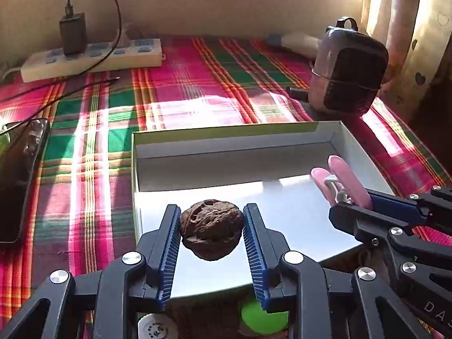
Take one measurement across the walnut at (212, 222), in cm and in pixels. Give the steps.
Physical span: about 2.9 cm
Endpoints: (212, 198), (212, 261)
Span in pixels = 261 - 198 = 63 px
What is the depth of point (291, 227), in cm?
20.3
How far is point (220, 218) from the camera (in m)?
0.10
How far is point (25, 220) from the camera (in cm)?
16.6
